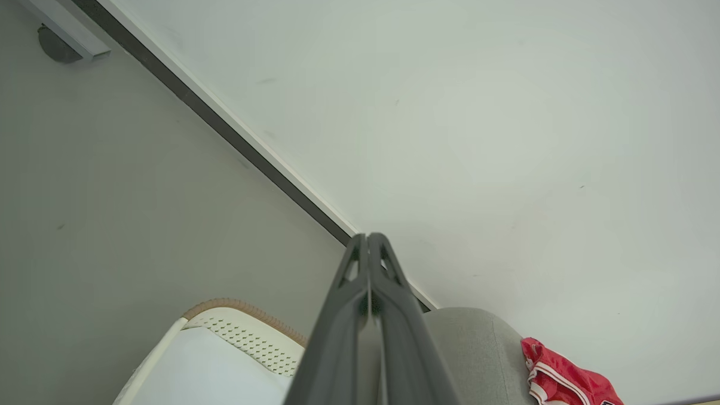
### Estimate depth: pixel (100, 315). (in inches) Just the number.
15.1

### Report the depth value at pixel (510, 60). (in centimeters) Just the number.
54.0

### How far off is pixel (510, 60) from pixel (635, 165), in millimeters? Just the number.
376

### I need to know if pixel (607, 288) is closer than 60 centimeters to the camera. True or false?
false

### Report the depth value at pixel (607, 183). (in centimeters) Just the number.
64.4

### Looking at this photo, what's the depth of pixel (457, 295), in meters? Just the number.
0.946

